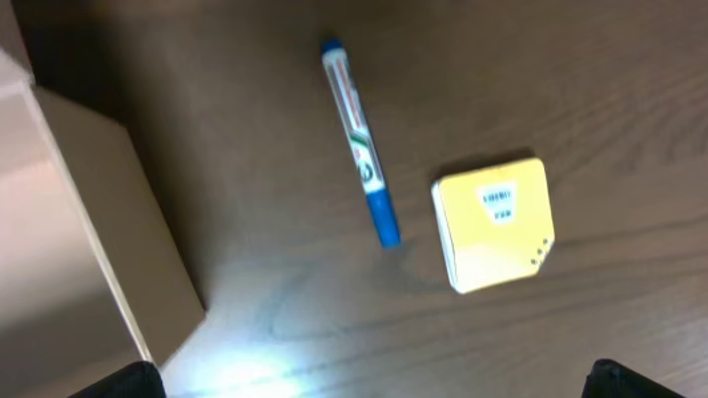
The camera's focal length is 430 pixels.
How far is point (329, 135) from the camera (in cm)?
29.2
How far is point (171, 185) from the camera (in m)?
0.279
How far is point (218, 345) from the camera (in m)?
0.293
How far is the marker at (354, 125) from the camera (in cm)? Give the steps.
True size: about 14.0 cm
Edges: (328, 40), (391, 246)
Size in pixels = sqrt((391 - 328)^2 + (246 - 40)^2) = 215 px
Distance = focal length * true size / size in pixels = 430 * 14.0 / 215 = 28.0 cm
